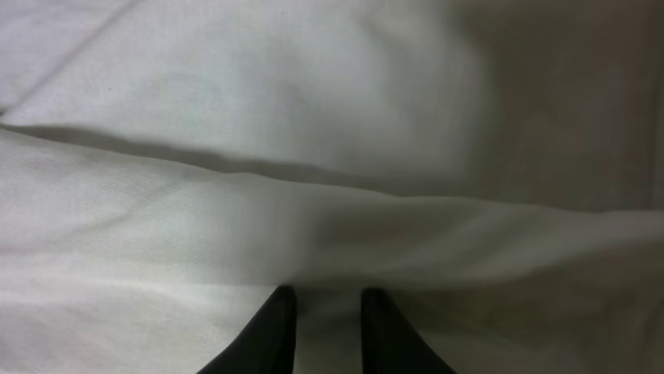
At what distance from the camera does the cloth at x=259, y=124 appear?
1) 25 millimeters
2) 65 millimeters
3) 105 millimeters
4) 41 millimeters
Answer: 3)
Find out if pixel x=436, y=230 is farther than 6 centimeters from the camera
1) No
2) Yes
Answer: 2)
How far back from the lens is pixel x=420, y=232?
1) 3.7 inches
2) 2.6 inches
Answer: 1)
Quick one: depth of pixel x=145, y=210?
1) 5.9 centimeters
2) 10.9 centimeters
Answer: 2)
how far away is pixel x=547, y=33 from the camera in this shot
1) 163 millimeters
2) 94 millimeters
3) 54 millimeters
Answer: 2)
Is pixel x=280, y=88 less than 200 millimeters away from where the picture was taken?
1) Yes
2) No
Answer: 1)
